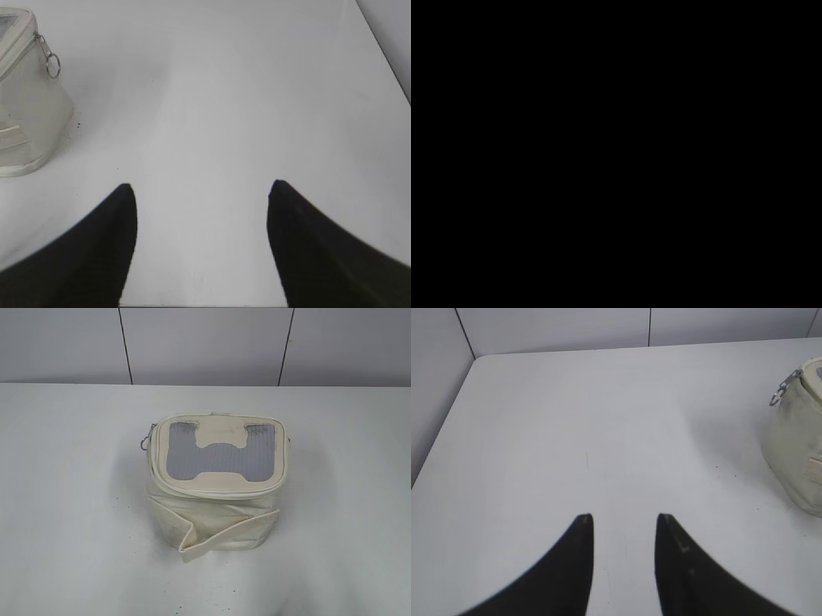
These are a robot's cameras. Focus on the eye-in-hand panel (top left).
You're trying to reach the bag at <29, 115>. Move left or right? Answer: left
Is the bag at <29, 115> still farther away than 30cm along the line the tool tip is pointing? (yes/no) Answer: no
